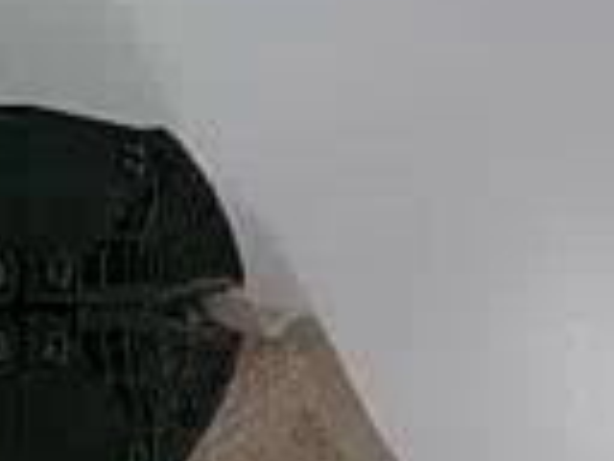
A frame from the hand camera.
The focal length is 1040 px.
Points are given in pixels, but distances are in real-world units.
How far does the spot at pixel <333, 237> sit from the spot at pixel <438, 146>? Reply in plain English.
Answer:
Between the spot at pixel <438, 146> and the spot at pixel <333, 237>, the distance is 3.9 cm.
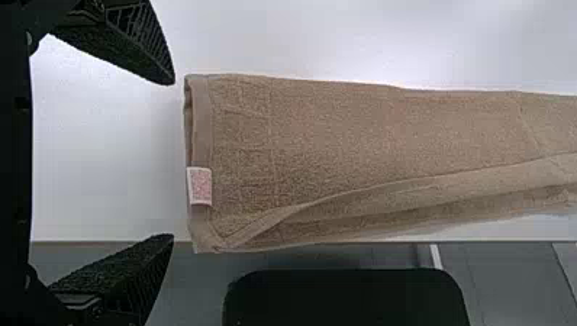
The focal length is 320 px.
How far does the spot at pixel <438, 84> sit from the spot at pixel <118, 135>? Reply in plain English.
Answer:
Between the spot at pixel <118, 135> and the spot at pixel <438, 84>, the distance is 36.0 cm.
